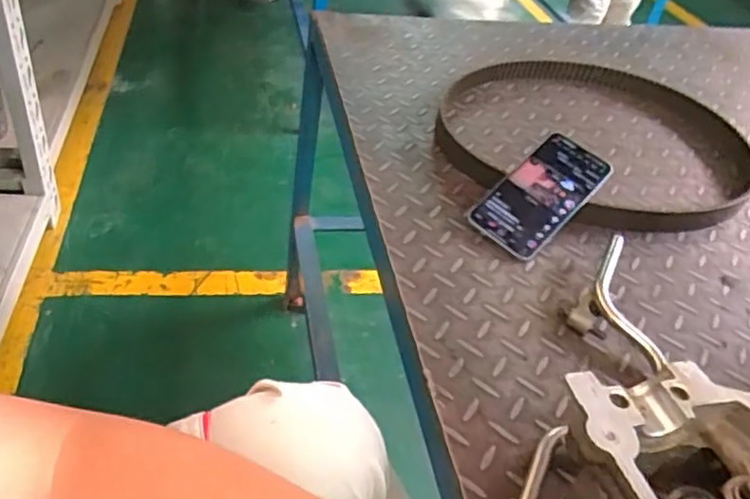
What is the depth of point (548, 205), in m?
0.652
